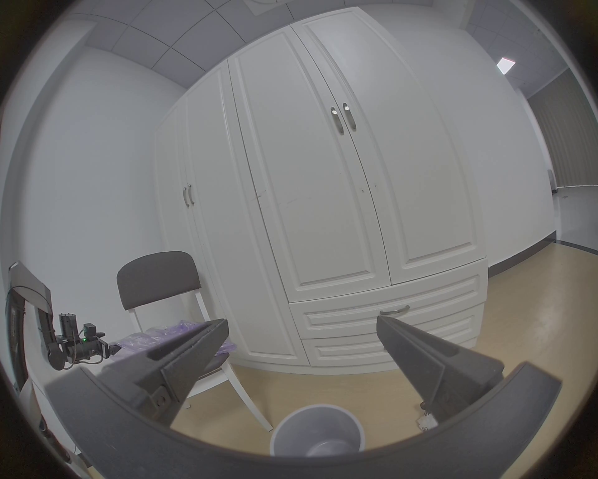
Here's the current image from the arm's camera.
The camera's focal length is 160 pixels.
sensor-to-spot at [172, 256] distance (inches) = 24.6
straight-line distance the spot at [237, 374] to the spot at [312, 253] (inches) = 34.9
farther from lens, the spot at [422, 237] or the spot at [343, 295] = spot at [343, 295]
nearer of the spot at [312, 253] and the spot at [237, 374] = spot at [312, 253]
